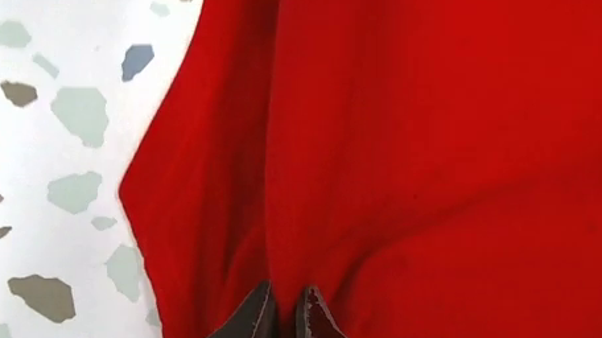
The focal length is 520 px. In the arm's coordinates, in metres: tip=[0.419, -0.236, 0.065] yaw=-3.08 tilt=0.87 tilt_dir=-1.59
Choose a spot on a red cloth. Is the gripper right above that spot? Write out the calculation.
Red cloth: pixel (449, 118)
Going straight down, the gripper lands at: (280, 277)
Offset right in the picture ≈ 0.061 m
Offset up in the picture ≈ 0.059 m
Picture right, in the arm's axes = (cos(yaw), sin(yaw)) = (cos(-3.08), sin(-3.08)) = (-0.998, -0.062)
Picture up, in the arm's axes = (-sin(yaw), cos(yaw)) = (0.062, -0.998)
Move = offset right × picture right + offset up × picture up = 0.061 × (-0.998, -0.062) + 0.059 × (0.062, -0.998) = (-0.057, -0.063) m
New position = tip + move = (0.419, -0.236) + (-0.057, -0.063) = (0.362, -0.299) m
Distance to move = √((-0.057)² + (-0.063)²) = 0.085 m
Lined up (within 0.02 m)? 0.085 ≥ 0.02, so no
